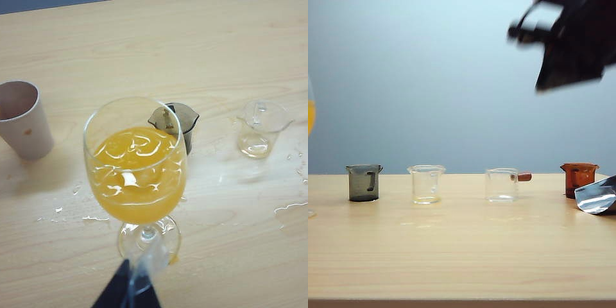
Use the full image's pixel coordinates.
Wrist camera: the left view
What left-right shift would put the TCP in line with the paper cup @ (17, 118) in centimeters? Round it. Return JSON. Use signs: + is right. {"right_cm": -16}
Current distance from fingertips to the goblet @ (136, 167) in centimeters? Round it. Return JSON. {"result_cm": 12}
How far forward along the gripper's pointing direction does the paper cup @ (17, 118) sit relative to the gripper's fingertips in centimeters? Round it. Return JSON. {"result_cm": 26}
